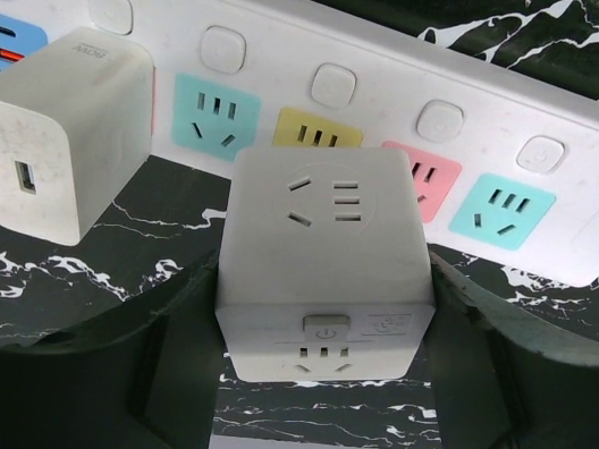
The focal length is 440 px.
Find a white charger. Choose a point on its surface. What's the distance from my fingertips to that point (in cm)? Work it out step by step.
Where the fingertips would meet: pixel (328, 260), depth ≈ 14.9 cm
White charger: pixel (61, 121), depth ≈ 12.2 cm
Ahead = object depth - fingertip depth = 12.2 - 14.9 = -2.7 cm
Right of the fingertips ≈ -7.4 cm
Down from the fingertips ≈ -4.2 cm
Total distance = sqrt(ahead^2 + right^2 + down^2) = sqrt((-2.7)^2 + (-7.4)^2 + (-4.2)^2) = 8.9 cm
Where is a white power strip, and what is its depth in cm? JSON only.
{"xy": [540, 180], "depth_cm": 17.5}
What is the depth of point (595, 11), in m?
0.163
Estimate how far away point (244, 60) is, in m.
0.161
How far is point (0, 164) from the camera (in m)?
0.133
